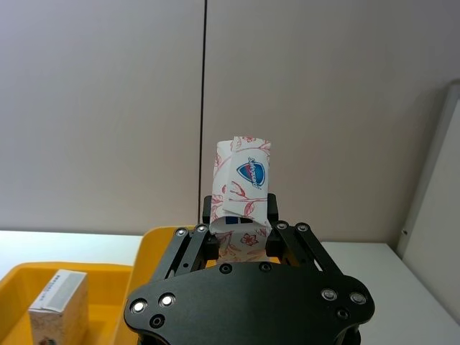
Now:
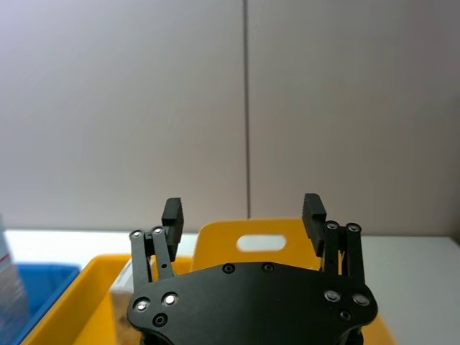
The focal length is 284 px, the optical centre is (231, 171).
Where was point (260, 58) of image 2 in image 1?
[218, 53]
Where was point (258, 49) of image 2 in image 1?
[216, 43]
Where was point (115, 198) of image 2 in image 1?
[49, 195]
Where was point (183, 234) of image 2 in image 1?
[127, 235]
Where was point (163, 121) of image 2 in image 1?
[108, 112]
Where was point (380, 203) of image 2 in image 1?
[329, 208]
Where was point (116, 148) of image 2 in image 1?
[50, 138]
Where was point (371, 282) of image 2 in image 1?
hidden
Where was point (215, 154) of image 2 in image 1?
[165, 152]
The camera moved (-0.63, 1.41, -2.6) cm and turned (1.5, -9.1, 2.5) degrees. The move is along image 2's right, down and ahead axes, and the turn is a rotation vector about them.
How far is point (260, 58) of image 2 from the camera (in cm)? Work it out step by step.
In image 1: (218, 53)
Lens distortion: small
Without the rotation = (218, 53) rotated by (-1.5, 9.1, -2.5) degrees = (258, 61)
Disparity in y = 61 − 58 = 3 px, too small to triangulate
Depth by eye ≈ 46.3 cm
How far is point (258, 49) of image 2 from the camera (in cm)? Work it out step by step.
In image 1: (216, 43)
Lens distortion: small
Without the rotation = (216, 43) rotated by (-1.5, 9.1, -2.5) degrees = (256, 51)
Disparity in x = 256 − 258 = -2 px, too small to triangulate
Depth by eye ≈ 45.8 cm
